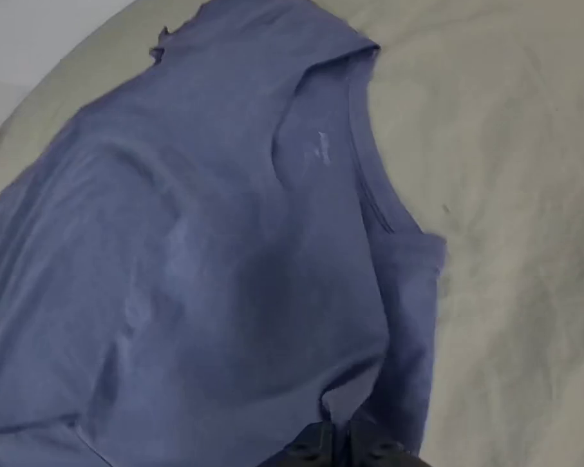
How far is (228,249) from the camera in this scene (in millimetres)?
232

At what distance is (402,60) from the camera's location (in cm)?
26.1

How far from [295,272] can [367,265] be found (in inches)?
1.65

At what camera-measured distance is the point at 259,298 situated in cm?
20.7

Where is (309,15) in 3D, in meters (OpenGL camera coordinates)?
(0.012, 0.224, -0.336)

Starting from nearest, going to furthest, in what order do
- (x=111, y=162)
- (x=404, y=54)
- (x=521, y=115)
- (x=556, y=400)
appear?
(x=556, y=400) → (x=521, y=115) → (x=404, y=54) → (x=111, y=162)

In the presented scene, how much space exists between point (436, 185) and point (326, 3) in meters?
0.282

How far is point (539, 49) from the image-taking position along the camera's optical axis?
219 millimetres

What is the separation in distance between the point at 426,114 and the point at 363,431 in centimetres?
20.3

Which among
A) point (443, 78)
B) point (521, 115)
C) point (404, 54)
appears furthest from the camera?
point (404, 54)

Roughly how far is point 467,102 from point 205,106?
0.740 feet

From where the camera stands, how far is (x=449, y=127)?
0.214 m

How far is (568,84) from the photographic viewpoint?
0.195 metres

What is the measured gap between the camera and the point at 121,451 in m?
0.191

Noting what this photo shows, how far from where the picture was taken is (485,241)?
0.171m

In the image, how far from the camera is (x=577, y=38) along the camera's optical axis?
0.211 meters

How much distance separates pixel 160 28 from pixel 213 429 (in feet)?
2.062

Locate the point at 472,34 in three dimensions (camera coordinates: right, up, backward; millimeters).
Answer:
(141, 169, -251)

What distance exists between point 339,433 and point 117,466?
0.590 ft

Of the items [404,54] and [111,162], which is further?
[111,162]

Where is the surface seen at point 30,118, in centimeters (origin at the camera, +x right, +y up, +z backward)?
(-63.7, 29.1, -72.9)

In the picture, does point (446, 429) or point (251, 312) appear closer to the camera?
point (446, 429)

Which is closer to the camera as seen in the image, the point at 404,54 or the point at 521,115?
the point at 521,115
